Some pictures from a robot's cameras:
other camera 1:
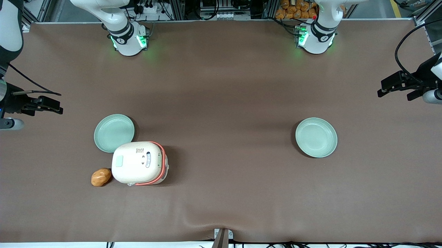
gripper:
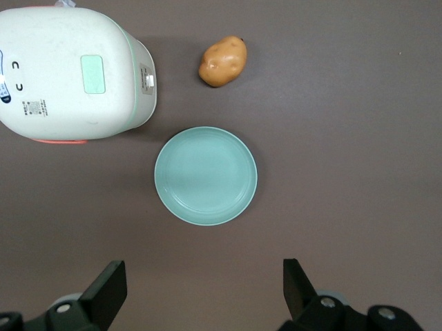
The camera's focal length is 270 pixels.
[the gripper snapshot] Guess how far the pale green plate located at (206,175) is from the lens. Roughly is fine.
525 mm

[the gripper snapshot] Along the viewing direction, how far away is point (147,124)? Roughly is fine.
513 mm

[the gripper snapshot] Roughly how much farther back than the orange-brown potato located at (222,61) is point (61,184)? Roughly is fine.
109 mm

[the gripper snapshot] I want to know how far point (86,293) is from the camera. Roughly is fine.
107 mm

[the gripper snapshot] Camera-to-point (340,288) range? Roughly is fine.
587 mm

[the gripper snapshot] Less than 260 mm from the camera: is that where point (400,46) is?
no

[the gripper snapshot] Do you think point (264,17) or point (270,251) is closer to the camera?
point (264,17)

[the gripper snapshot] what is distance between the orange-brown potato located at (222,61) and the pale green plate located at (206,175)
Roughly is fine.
214 mm

